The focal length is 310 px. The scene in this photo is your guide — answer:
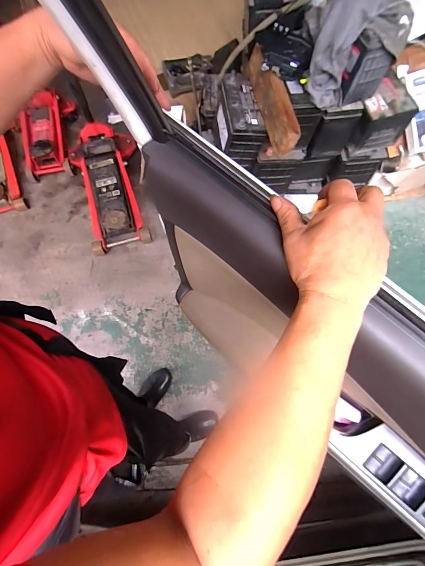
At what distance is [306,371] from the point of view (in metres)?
0.238

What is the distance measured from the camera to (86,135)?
4.722 ft

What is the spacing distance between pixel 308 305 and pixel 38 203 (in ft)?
5.432

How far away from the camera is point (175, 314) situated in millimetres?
1389

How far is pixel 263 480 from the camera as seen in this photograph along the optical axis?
0.698 feet

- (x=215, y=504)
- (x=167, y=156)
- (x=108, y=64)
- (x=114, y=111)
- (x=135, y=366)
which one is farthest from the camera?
(x=114, y=111)

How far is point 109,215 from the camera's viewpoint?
1349 millimetres

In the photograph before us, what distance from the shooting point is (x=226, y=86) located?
1.038m

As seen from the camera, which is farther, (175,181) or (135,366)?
(135,366)

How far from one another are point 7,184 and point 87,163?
42.2cm

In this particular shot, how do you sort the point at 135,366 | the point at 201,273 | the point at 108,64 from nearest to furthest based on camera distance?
the point at 108,64, the point at 201,273, the point at 135,366

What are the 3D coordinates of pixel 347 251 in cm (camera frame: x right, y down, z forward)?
(11.6, -2.7, 26.3)

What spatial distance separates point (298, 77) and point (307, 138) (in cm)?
20.3

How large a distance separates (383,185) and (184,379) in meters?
1.304

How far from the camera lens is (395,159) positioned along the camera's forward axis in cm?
136.9

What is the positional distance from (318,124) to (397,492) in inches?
41.71

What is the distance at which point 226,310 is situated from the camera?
22.04 inches

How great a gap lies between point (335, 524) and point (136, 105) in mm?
1230

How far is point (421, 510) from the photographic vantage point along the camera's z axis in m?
0.451

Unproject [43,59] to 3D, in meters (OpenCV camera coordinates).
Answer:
(-0.202, -0.267, 0.364)

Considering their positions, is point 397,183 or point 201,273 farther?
point 397,183

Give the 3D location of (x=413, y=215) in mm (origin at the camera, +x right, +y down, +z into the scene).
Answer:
(1022, -343, 1555)

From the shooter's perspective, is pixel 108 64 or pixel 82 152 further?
pixel 82 152
